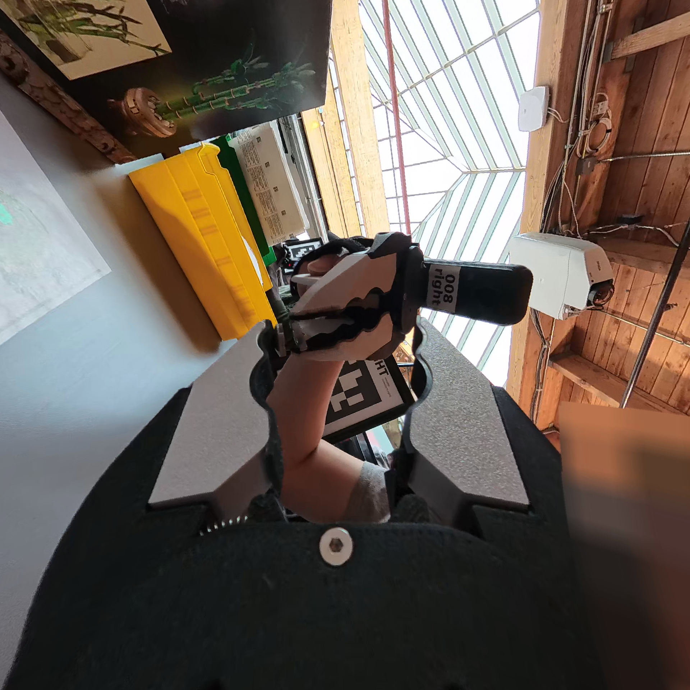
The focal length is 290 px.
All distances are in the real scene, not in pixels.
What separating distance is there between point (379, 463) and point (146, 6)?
1.66m

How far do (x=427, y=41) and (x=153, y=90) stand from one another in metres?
7.00

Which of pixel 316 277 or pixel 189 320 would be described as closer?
pixel 316 277

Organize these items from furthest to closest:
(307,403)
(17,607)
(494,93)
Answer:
(494,93) → (307,403) → (17,607)

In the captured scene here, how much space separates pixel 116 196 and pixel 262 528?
1.333 feet

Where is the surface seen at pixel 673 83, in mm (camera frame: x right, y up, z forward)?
(2037, 1625, 1796)

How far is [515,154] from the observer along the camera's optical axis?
4.38 m

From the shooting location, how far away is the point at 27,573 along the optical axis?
129 millimetres

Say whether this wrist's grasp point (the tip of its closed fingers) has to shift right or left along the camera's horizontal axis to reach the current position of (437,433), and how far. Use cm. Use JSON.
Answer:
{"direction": "right", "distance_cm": 2.5}

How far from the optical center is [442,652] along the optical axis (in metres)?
0.04

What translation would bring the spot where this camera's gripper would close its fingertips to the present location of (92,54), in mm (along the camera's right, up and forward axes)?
(-193, 209, 70)

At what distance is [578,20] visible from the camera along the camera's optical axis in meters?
1.75

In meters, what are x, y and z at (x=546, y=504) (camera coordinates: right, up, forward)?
(0.042, -0.033, 0.060)

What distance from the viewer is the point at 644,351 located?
2031 millimetres

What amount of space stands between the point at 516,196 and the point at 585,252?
346.3cm

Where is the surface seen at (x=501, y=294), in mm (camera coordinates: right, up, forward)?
(118, 38, 218)

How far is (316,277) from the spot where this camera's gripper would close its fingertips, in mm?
48

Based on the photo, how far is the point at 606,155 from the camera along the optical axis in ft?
7.26

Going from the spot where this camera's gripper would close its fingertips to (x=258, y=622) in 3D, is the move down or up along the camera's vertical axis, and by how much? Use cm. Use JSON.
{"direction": "down", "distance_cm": 5.5}

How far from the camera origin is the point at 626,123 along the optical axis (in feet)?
6.82

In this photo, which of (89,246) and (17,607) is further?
(89,246)

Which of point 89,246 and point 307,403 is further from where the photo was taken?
point 307,403

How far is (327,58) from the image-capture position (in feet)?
0.98

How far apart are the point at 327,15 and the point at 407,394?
0.60 meters

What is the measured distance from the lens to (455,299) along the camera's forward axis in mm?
243

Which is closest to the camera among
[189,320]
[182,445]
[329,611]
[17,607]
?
[329,611]

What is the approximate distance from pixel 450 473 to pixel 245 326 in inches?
19.02
